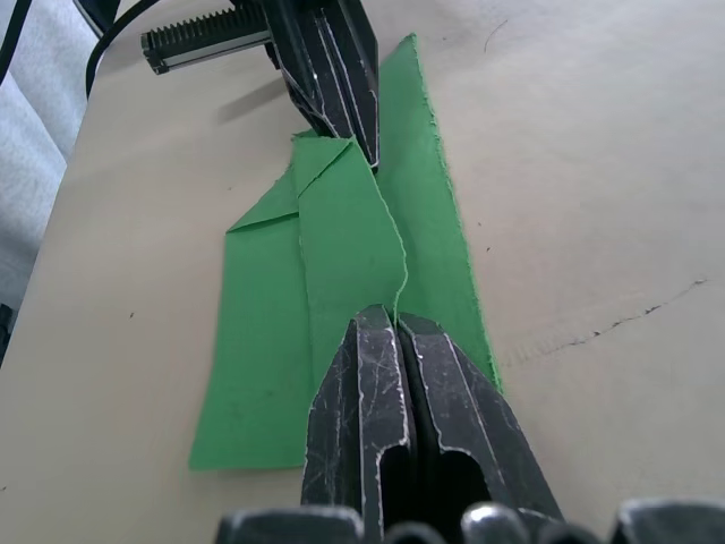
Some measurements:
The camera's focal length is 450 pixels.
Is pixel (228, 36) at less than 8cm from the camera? no
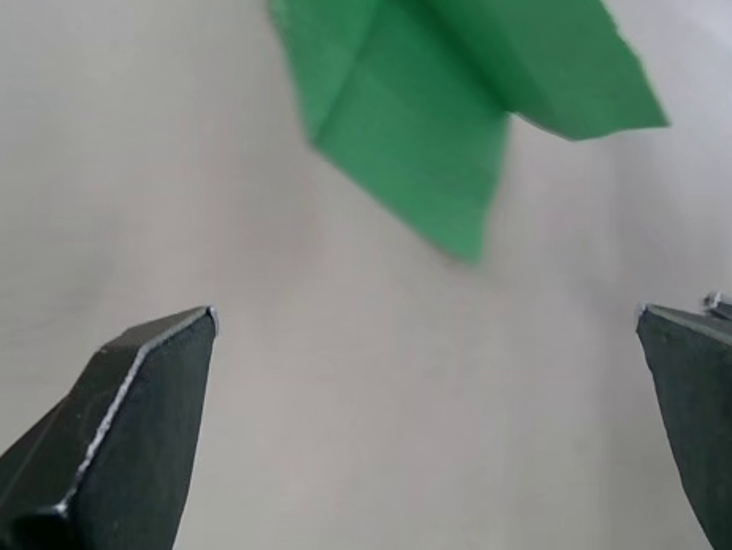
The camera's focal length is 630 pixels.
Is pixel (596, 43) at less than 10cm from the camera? no
